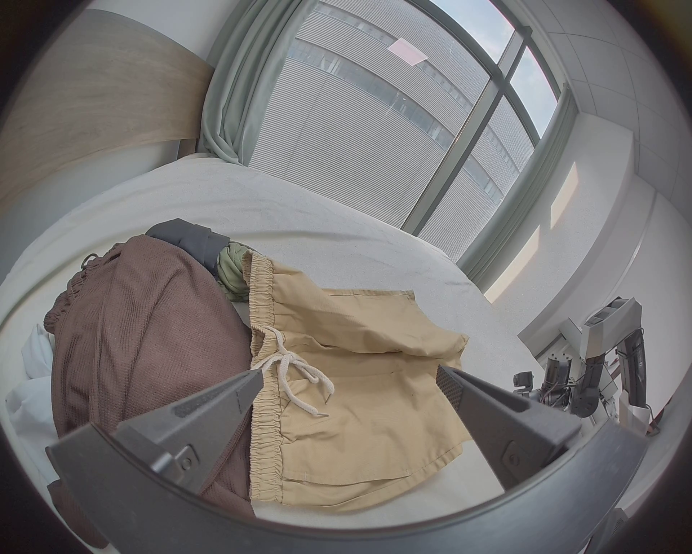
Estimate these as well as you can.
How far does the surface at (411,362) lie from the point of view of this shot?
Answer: 12 inches.
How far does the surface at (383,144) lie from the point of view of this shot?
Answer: 43 inches.
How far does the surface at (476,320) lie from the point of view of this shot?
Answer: 26 inches.
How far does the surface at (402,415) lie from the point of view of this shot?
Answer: 9 inches.
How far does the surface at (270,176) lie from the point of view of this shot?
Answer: 36 inches.
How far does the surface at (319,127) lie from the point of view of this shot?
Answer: 37 inches.
